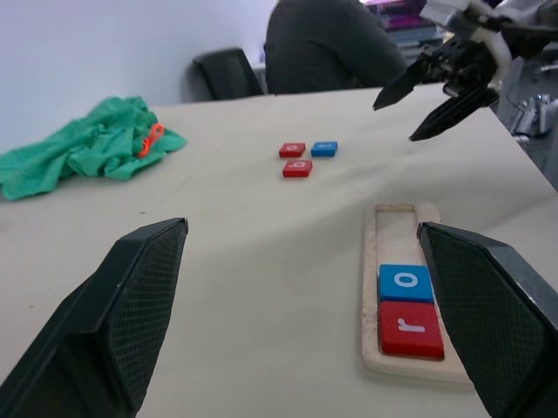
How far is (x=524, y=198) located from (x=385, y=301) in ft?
0.589

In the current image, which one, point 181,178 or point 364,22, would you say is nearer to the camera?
point 181,178

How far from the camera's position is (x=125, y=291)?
0.063 meters

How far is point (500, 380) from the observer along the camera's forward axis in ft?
0.219

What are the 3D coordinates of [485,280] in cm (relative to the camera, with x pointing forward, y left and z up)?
(7.1, -4.3, -1.5)

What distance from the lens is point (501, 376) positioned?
2.62 inches

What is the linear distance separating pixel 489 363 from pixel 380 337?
122mm

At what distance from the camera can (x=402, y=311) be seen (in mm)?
193

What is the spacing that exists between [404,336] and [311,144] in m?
0.317

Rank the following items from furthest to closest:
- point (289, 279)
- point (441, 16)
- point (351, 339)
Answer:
point (441, 16) → point (289, 279) → point (351, 339)

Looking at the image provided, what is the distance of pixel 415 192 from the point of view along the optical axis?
31.4 cm

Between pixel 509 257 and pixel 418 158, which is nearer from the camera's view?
pixel 509 257

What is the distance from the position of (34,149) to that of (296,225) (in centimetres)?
47.8

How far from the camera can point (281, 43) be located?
90.5cm

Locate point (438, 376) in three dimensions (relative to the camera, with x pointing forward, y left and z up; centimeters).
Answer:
(16.8, -7.9, -8.2)

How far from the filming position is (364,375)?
176mm

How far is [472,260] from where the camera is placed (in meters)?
0.075

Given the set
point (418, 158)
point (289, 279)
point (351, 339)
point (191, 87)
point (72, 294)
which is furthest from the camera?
point (191, 87)

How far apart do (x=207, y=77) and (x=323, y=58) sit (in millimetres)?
357

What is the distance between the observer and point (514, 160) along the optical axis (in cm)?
33.9

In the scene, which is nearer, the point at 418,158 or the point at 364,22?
the point at 418,158

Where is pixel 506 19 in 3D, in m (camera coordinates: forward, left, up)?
(0.284, -0.191, 0.161)
